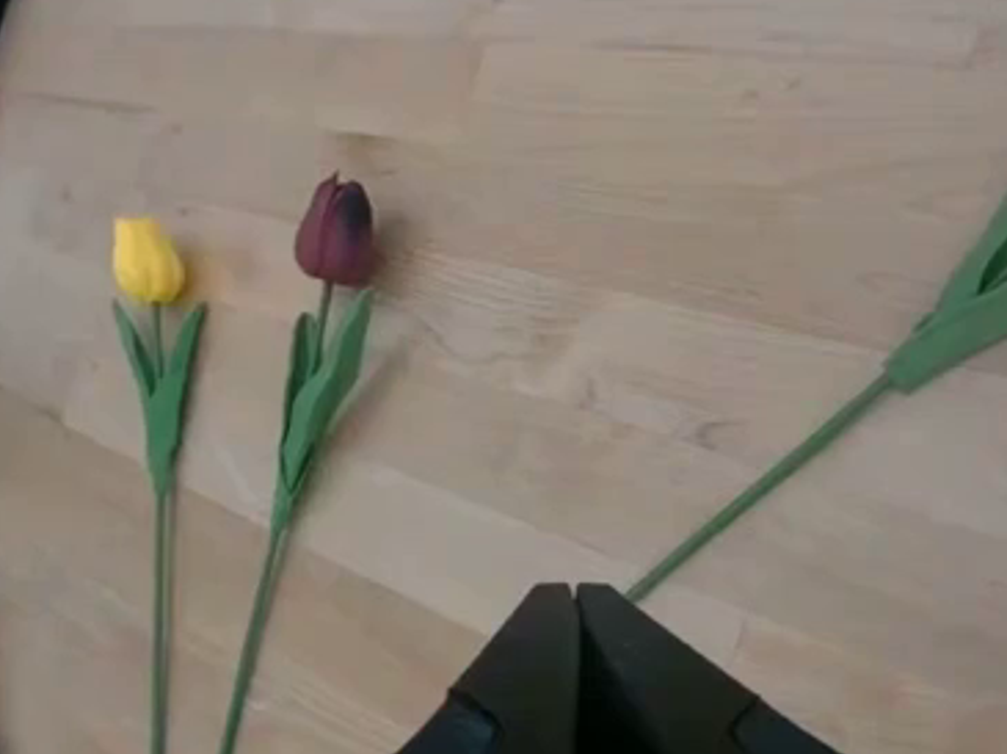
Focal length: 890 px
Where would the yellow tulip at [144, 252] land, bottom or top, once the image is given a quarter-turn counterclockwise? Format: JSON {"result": "bottom"}
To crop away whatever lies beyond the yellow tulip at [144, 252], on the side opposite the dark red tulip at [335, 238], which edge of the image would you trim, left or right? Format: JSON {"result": "left"}
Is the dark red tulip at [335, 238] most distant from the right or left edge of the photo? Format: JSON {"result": "right"}
